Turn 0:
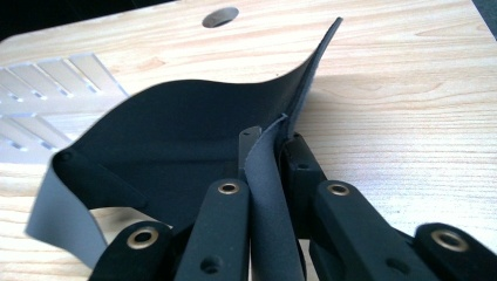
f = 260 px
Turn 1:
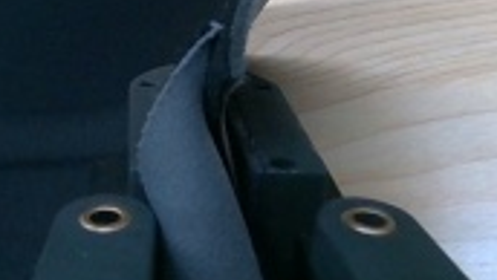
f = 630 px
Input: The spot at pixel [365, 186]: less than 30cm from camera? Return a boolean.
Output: true
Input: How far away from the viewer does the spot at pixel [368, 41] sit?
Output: about 22.2cm
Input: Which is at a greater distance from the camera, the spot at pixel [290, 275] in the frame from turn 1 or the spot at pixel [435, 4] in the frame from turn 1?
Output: the spot at pixel [435, 4] in the frame from turn 1
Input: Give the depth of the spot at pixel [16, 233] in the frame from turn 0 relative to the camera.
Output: about 19.3cm
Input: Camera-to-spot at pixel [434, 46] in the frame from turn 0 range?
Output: about 19.3cm
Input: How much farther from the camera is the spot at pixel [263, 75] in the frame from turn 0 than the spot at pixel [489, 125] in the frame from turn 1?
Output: 4.1cm
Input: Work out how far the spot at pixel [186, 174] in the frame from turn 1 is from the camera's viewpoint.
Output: about 8.0cm
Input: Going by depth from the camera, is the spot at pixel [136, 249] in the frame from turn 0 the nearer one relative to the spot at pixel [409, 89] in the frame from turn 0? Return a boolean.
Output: true
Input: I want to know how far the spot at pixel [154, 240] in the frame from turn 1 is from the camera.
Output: about 7.2cm
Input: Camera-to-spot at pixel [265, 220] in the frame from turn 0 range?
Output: about 6.8cm
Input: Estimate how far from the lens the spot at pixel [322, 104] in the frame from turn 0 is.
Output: about 18.7cm
